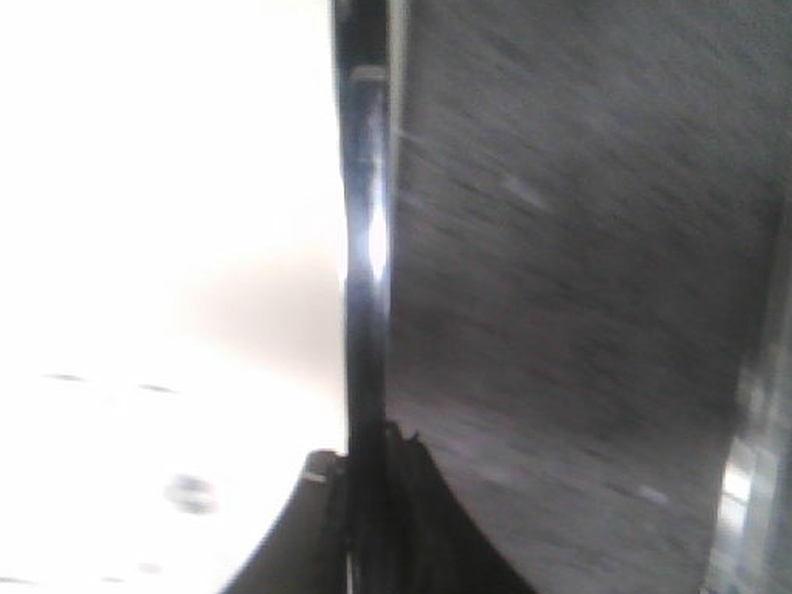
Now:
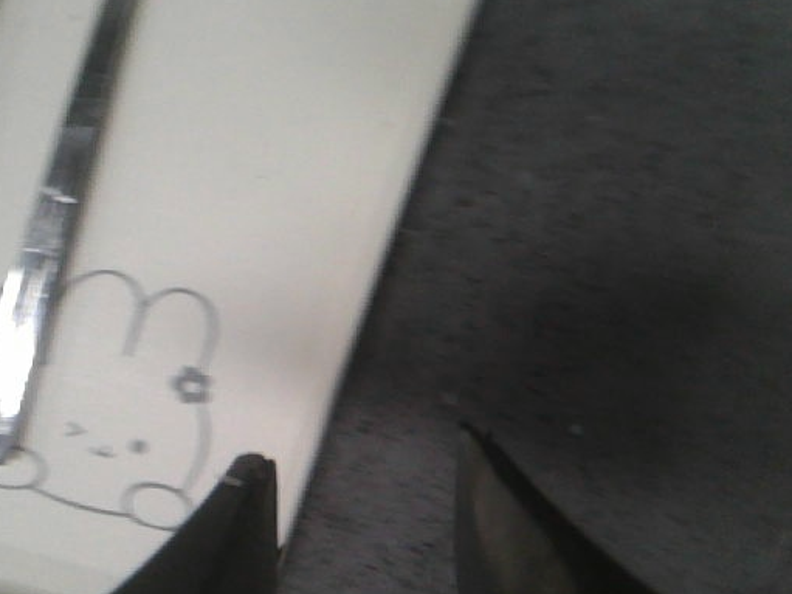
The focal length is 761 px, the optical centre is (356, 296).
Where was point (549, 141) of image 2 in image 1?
[547, 149]
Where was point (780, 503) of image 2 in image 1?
out of view
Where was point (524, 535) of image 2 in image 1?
on the gripper
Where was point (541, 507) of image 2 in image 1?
on the gripper
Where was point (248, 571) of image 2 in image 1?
on the gripper
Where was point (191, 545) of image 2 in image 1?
on the gripper
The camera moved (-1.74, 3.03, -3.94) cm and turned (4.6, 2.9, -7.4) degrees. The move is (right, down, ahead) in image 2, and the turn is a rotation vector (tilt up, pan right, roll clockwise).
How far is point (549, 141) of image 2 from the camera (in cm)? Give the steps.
In image 1: (547, 149)
Lens distortion: small
Corrected for the turn = (547, 149) rotated by (-4.6, -2.9, 7.4) degrees = (518, 235)
Parallax in y = 235 - 141 = 94 px
Pixels from centre = 235 - 296 = -61 px
Depth = (focal length · move down - pixels from centre · move ahead) / parallax = (761 · 3.03 - (-61) · (-3.94)) / 94 = (2305.83 - 240.34) / 94 = 2065.49 / 94 = 22.0 cm
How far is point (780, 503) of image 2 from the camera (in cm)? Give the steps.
In image 1: out of view, so can't triangulate
Depth by eye ≈ 23.0 cm
